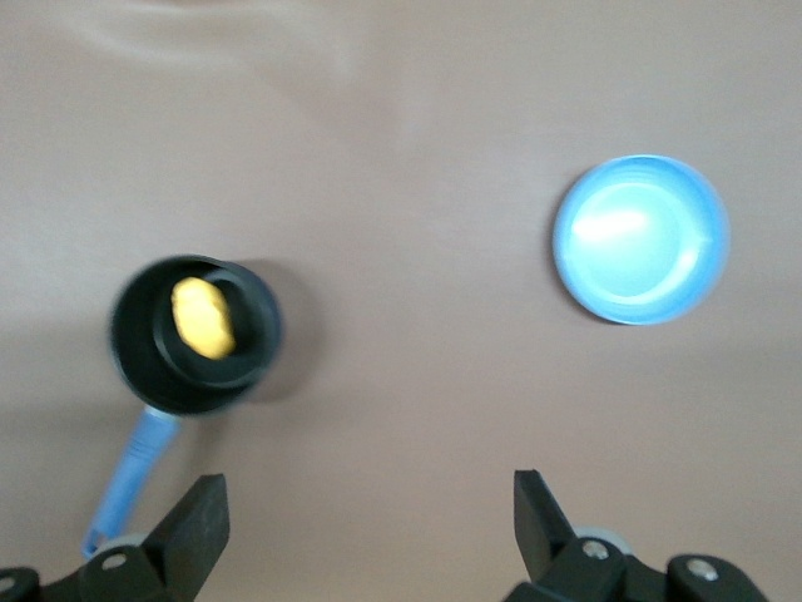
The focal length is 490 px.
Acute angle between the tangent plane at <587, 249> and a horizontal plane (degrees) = 3
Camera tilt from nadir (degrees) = 4
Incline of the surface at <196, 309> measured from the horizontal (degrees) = 10
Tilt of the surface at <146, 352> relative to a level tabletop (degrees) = 85
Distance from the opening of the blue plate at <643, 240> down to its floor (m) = 0.014
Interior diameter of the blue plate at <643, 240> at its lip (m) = 0.192
